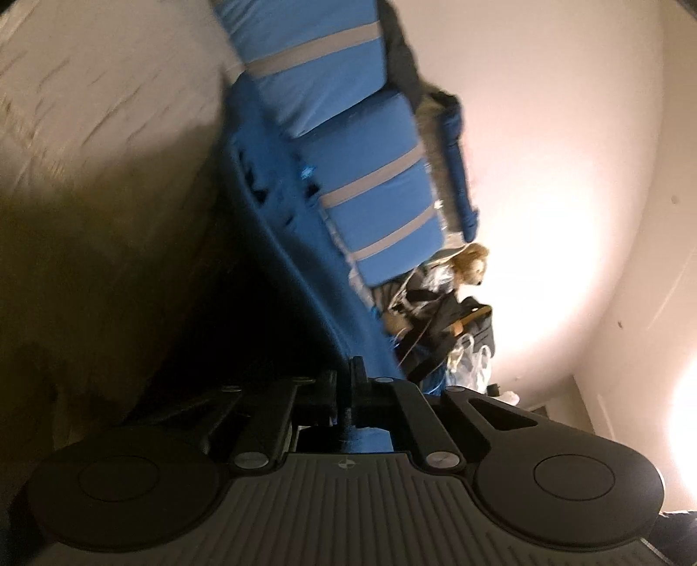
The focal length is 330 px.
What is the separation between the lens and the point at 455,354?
1142 millimetres

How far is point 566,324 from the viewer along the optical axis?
2422mm

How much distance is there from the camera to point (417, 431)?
7.0 cm

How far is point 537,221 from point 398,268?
994 mm

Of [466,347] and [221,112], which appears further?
[466,347]

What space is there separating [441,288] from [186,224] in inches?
41.28

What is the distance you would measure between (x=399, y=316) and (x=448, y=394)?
1005 millimetres

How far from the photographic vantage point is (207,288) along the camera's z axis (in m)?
0.27

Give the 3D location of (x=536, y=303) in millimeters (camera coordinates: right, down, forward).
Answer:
(1377, 88, 2059)

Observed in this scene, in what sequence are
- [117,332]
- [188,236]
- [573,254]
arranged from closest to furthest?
[117,332]
[188,236]
[573,254]

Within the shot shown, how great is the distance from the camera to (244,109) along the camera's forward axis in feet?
1.30

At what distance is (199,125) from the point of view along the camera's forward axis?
320mm

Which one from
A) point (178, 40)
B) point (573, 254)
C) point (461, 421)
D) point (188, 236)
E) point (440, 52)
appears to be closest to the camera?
point (461, 421)

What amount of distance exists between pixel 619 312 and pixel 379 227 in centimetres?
277.6

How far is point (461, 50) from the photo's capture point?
0.84 meters

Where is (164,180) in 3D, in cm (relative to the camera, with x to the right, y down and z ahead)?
(-15.7, -9.5, 23.8)

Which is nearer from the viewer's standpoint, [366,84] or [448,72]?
[366,84]

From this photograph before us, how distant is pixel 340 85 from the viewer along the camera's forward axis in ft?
2.00

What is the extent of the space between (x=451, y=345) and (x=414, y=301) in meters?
0.23

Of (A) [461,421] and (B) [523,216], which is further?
(B) [523,216]

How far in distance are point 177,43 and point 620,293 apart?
3.27 metres

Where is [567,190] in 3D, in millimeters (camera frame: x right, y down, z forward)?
(1163, -525, 1352)

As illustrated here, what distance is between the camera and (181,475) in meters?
0.05
